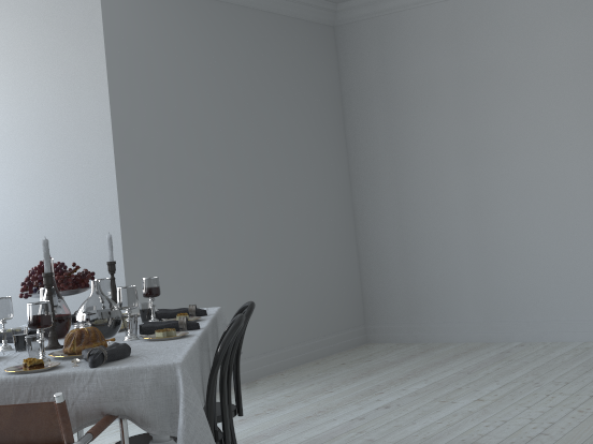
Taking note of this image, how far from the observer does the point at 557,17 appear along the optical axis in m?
8.37

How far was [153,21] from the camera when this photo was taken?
7.12 metres

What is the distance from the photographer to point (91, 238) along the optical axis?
657 cm

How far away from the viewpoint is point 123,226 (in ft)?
21.9

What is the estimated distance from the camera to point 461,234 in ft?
29.3

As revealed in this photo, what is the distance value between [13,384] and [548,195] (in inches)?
250

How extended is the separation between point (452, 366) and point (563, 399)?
165cm

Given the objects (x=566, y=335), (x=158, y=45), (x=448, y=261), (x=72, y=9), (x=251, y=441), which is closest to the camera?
(x=251, y=441)

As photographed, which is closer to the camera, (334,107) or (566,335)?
(566,335)

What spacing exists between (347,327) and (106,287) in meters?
4.77

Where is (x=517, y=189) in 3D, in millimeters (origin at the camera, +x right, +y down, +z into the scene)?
(1951, -297, 8645)

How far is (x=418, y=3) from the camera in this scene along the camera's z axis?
9.00m

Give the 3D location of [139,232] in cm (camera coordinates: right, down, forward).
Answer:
(-113, 7, 681)

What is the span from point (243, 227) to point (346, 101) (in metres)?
2.23

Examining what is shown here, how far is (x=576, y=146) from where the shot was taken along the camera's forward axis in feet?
27.4

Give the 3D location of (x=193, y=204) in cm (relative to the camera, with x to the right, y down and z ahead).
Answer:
(-80, -14, 737)

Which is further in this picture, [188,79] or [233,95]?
[233,95]

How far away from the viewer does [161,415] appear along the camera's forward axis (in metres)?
3.02

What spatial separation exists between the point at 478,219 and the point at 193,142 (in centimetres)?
289

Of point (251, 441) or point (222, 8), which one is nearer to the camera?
point (251, 441)

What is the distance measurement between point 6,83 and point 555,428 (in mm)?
4107

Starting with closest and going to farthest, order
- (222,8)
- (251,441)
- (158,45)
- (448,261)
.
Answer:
(251,441)
(158,45)
(222,8)
(448,261)

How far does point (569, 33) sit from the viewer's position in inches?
327
